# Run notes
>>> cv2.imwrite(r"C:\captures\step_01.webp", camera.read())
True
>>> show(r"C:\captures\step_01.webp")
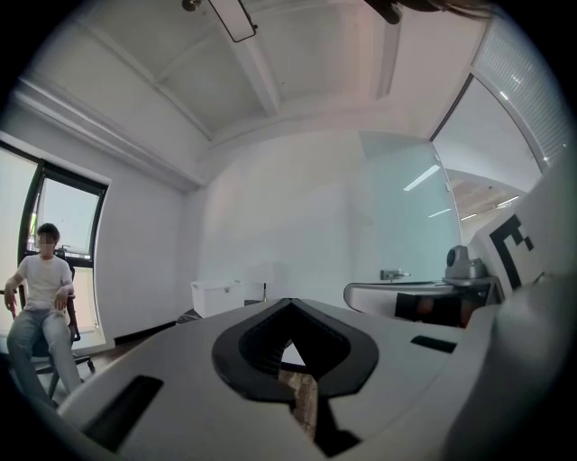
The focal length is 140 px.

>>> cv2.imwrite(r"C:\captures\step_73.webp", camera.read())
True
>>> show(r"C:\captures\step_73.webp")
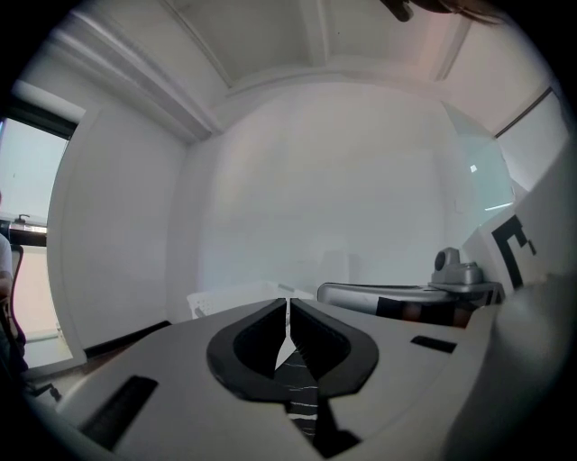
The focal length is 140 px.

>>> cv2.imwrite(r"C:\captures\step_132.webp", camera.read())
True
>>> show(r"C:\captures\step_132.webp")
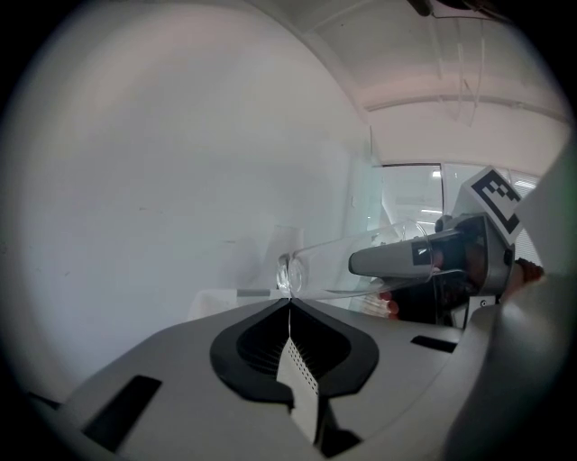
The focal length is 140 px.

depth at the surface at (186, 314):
35 cm
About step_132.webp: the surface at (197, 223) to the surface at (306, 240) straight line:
53 cm
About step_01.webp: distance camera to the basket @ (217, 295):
77 cm
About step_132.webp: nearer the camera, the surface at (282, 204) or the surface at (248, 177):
The surface at (248, 177)
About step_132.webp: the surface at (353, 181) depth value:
111 cm
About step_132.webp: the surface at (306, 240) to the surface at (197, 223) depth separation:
37 cm
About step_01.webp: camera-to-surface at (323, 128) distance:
136 cm
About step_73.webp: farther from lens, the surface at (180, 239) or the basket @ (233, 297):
The surface at (180, 239)
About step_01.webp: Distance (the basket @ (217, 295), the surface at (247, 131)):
215 cm
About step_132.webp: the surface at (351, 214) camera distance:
112 cm
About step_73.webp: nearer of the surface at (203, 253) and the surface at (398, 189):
The surface at (398, 189)
